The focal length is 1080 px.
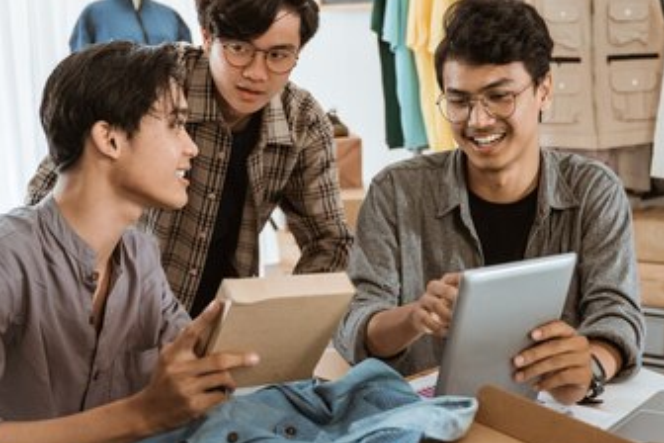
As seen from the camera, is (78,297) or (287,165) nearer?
(78,297)

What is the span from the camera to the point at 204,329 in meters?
1.36

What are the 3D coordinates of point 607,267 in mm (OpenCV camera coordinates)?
(489, 82, 1901)

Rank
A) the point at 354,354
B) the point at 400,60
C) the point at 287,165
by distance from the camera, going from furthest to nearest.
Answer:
the point at 400,60, the point at 287,165, the point at 354,354

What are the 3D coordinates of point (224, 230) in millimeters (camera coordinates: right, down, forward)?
(-239, 20, 2389)

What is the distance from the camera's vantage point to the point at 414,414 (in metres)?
1.20

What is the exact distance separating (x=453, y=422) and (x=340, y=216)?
1.30 meters

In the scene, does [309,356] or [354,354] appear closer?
[309,356]

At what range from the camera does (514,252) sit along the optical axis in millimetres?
2006

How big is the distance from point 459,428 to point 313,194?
127 centimetres

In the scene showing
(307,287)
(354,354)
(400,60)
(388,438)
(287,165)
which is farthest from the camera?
(400,60)

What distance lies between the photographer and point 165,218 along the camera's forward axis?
7.66 feet

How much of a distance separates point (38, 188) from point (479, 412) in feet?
3.79

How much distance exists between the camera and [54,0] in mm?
4235

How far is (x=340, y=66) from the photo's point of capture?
5.48 m

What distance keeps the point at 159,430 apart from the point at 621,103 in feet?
9.24

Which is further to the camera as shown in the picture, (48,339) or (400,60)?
(400,60)

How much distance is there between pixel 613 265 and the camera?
1897 mm

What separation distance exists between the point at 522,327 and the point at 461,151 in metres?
0.63

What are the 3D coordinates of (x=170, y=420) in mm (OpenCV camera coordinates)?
(-200, 247, 1342)

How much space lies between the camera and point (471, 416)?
3.92ft

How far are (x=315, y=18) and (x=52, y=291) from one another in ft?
2.93

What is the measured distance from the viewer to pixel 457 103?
195 centimetres
